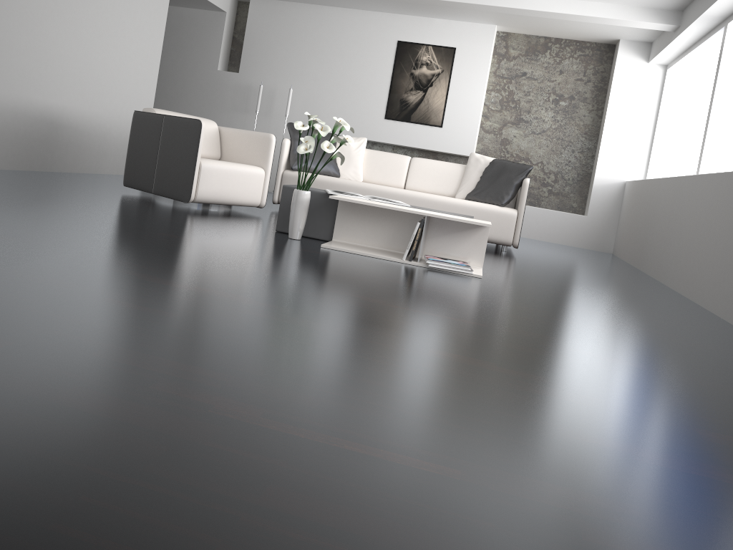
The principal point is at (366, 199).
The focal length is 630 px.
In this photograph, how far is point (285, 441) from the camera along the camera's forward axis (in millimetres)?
1147

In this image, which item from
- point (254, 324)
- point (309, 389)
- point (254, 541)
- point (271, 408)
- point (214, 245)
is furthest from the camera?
point (214, 245)

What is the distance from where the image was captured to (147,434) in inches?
42.8

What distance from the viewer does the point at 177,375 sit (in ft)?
4.51

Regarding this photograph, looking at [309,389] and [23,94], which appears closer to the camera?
[309,389]

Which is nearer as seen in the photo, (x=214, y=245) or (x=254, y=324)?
(x=254, y=324)

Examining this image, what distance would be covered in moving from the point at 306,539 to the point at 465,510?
0.29 m

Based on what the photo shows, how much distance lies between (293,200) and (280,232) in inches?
13.6

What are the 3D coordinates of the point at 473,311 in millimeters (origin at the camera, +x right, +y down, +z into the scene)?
(448, 468, 2637)

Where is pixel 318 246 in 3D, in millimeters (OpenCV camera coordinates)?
(-287, 286, 3802)

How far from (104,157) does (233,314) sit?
16.8 feet

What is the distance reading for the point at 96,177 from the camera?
5924 millimetres

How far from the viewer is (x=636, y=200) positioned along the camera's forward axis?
6.61 m

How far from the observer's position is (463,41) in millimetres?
7802

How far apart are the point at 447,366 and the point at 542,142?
6.51 m

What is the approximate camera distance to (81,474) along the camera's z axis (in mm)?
930

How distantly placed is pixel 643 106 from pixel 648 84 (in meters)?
0.26

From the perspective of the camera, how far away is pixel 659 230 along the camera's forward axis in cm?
543

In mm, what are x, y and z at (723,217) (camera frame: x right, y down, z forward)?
(2224, 112, 3929)

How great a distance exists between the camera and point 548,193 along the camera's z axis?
7.87 meters

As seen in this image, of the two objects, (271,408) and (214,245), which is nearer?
(271,408)

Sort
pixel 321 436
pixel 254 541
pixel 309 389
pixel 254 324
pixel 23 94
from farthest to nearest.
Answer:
pixel 23 94
pixel 254 324
pixel 309 389
pixel 321 436
pixel 254 541

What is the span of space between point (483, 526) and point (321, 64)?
761cm
